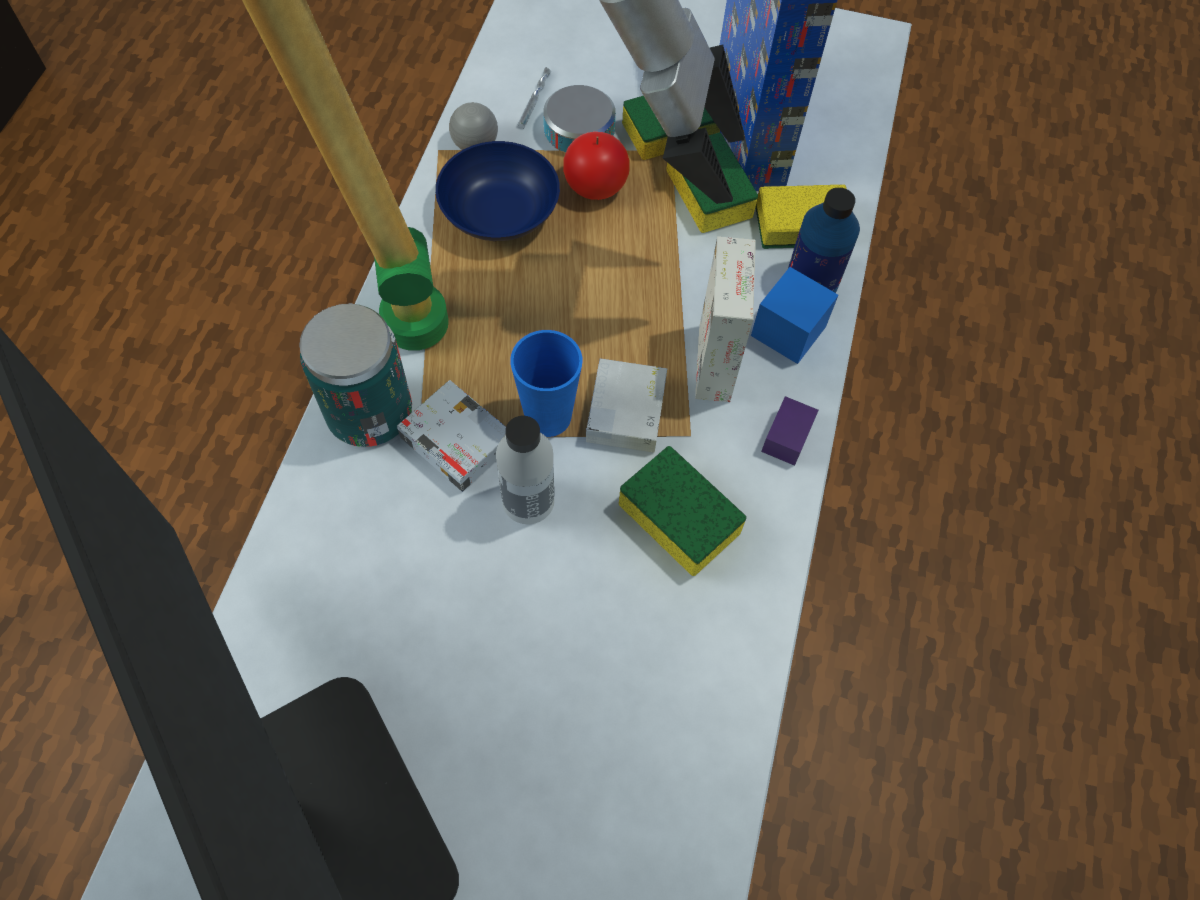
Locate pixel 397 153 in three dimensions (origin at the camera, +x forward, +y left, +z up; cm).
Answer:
(207.9, 40.4, 59.2)

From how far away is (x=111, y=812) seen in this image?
1500 mm

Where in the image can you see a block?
[789, 430]

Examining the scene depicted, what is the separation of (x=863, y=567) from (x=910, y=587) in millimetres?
80

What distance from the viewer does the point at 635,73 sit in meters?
1.299

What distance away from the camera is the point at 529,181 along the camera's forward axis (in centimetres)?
119.8

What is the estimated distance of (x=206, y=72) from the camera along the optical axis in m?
2.165

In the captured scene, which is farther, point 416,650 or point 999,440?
point 999,440

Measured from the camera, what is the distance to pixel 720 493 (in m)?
0.995

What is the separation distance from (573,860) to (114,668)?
48.6 centimetres

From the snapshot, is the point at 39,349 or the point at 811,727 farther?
the point at 39,349

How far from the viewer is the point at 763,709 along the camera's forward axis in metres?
0.942

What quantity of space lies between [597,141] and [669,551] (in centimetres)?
46.5

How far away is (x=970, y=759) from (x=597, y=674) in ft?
2.863

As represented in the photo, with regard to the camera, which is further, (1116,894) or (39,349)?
(39,349)

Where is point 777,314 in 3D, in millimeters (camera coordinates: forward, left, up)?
(1067, -182, 139)

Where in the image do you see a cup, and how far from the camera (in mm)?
(547, 370), 1038 mm

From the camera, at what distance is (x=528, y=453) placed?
910 mm

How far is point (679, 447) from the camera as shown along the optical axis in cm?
106.1
